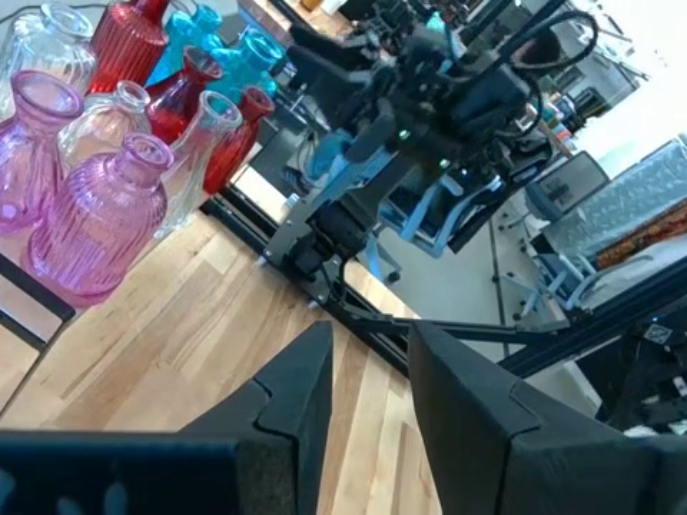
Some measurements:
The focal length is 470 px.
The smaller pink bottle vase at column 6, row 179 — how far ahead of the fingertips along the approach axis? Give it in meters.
0.183 meters.
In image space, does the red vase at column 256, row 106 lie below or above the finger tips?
Above.
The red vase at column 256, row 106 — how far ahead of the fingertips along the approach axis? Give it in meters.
0.373 meters.
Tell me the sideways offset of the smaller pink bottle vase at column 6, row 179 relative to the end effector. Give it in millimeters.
Left by 211 millimeters.
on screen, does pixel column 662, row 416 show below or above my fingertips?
Below.
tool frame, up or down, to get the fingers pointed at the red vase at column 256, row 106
Up.
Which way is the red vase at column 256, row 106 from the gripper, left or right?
Left.
